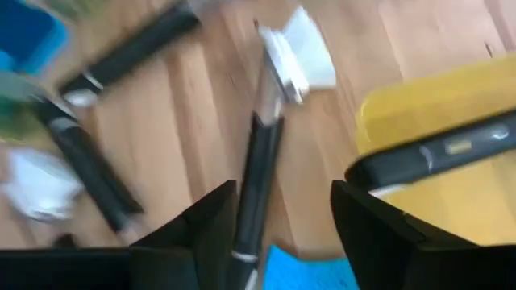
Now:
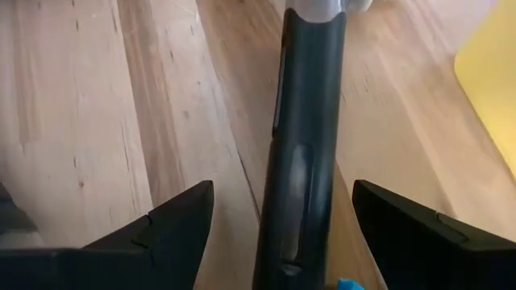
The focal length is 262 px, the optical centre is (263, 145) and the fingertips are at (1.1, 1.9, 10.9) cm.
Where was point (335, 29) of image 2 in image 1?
[274, 130]
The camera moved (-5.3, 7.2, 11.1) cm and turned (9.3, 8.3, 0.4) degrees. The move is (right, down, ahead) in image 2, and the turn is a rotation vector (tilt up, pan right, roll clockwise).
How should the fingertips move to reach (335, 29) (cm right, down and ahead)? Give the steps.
Same point in image 1: (274, 130)
Lens distortion: small
Without the rotation = (274, 130) rotated by (-9.3, -8.3, -0.4) degrees = (236, 173)
Disparity in y = 173 - 29 = 144 px
Pixels from centre = 173 - 145 = 28 px
Depth = (focal length × move down - pixels from centre × move ahead) / disparity = (262 × 7.2 - 28 × 11.1) / 144 = (1886.4 - 310.8) / 144 = 1575.6 / 144 = 10.9 cm
Right of the camera = (x - centre x) × depth / focal length = (335 - 263) × 10.9 / 262 = 3.0 cm
Down from the camera = (y - centre y) × depth / focal length = (29 - 145) × 10.9 / 262 = -4.8 cm
Offset = (right, down, depth) - fingertips = (3.0, -4.8, 10.9) - (1.1, 1.9, 10.9) = (1.9, -6.7, 0.0) cm
Would the fingertips close on that exact spot? no
